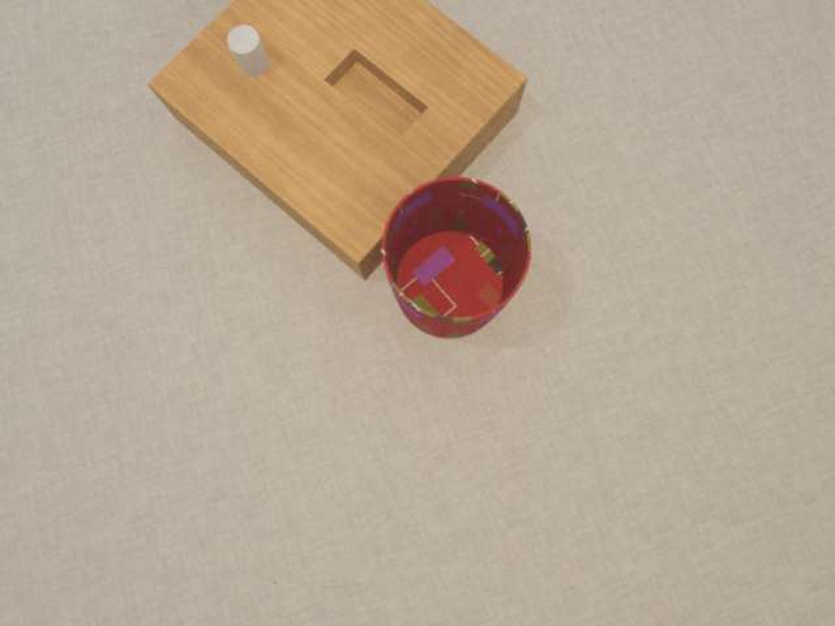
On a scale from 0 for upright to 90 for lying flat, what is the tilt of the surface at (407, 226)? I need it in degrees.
2 deg.
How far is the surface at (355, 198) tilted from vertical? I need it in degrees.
90 deg.
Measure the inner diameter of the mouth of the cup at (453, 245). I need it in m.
0.07 metres.
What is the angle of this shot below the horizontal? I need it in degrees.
80 deg.
